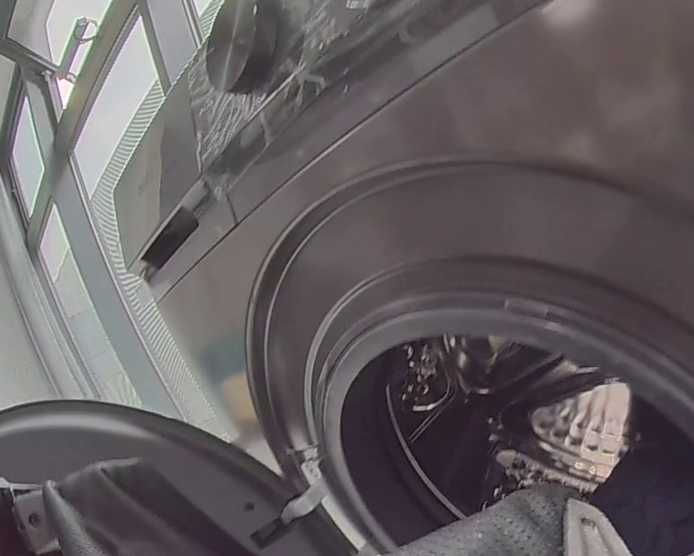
Tell which is farther away: the spot at 625,89 or the spot at 504,153. -> The spot at 504,153 is the farther one.
Is the spot at 640,69 or the spot at 571,153 the nearer one? -> The spot at 640,69 is closer to the camera.
Of the spot at 685,508 and the spot at 678,96, which has the smaller depth? -> The spot at 678,96 is closest.
Give me the range from the camera to the spot at 690,504. -> Approximately 31.6cm.
What is the direct line distance between the spot at 685,508 and the spot at 640,69? -> Just about 39.6cm.
